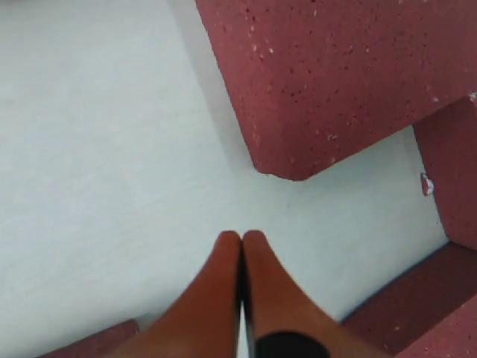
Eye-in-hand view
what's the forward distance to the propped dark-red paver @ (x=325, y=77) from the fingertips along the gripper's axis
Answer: Approx. 0.074 m.
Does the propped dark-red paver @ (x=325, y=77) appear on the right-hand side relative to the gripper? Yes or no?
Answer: yes
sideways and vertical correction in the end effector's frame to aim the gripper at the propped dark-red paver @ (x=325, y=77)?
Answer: 0.039 m to the right, 0.048 m up.
